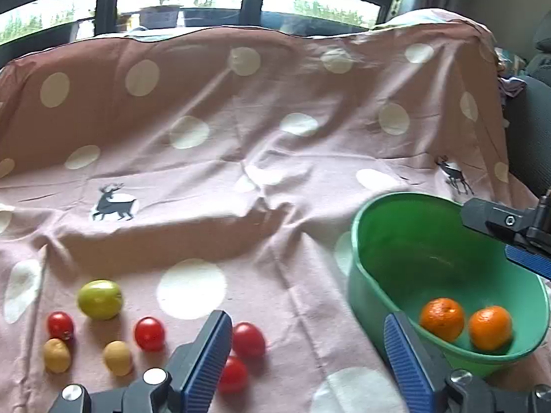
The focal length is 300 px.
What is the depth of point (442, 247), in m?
0.332
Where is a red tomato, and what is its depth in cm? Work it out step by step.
Pixel: (248, 340)
Edges: (248, 359), (250, 322)
Size in the image = sqrt((250 - 248)**2 + (359 - 322)**2) = 37 px
True size ~ 2.8 cm
Depth = focal length * true size / size in the image = 300 * 2.8 / 37 = 22.7 cm
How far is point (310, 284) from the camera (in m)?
0.259
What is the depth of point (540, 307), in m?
0.217
